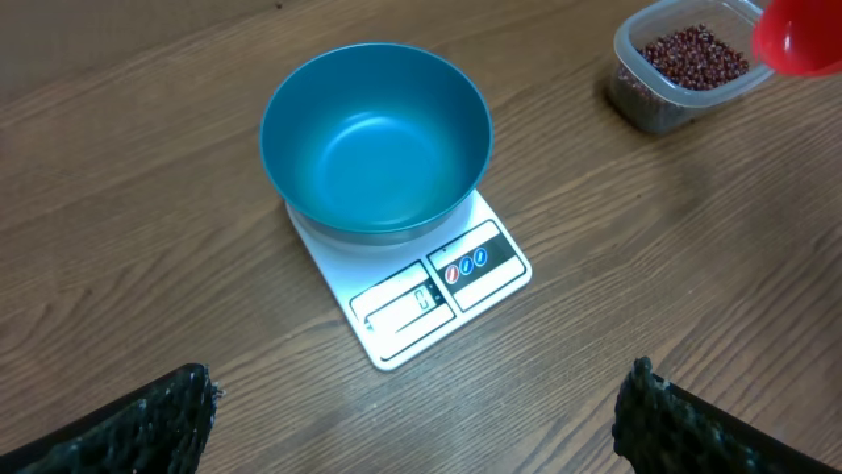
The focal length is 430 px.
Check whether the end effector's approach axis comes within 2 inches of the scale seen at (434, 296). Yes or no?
No.
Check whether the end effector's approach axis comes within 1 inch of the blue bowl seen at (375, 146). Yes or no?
No.
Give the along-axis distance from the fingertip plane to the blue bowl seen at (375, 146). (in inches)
11.8 inches ahead.
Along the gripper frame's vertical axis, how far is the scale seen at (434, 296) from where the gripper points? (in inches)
You'd move 4.8 inches down.
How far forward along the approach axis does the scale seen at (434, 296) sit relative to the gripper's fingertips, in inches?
Around 8.6 inches to go.
